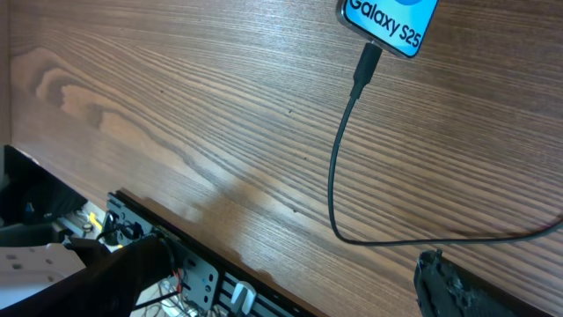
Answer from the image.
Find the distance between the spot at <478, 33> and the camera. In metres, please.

It's roughly 0.223 metres from the lens.

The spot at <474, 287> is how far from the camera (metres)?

0.068 metres or so.

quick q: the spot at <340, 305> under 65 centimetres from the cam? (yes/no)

yes

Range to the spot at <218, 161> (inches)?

It's 14.3 inches away.

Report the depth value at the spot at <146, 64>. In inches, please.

It's 15.9 inches away.

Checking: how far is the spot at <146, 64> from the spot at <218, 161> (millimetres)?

My estimate is 181 millimetres.

